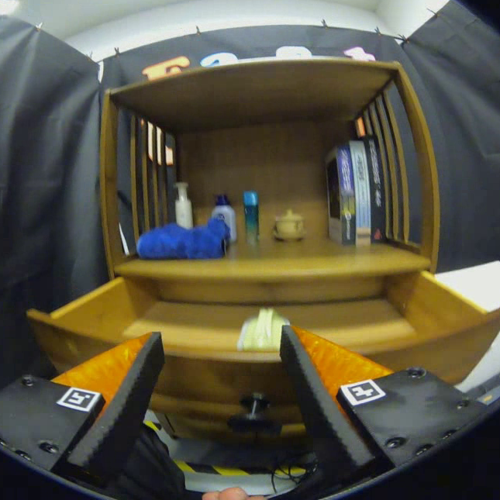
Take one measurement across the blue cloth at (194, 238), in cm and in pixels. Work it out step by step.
Real span ≈ 17.3 cm
Edge pixels: (139, 238), (228, 238)
Apparent span = 228 − 139 = 89 px
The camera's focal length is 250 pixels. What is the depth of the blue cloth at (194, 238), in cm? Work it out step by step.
Distance from the camera = focal length × real span ÷ apparent span = 250 × 17.3 ÷ 89 = 48.6 cm
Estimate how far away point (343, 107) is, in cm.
49.4
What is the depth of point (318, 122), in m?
0.62
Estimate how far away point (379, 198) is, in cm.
44.9
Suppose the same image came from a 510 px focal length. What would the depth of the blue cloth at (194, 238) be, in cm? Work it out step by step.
Distance from the camera = focal length × real span ÷ apparent span = 510 × 17.3 ÷ 89 = 99.1 cm
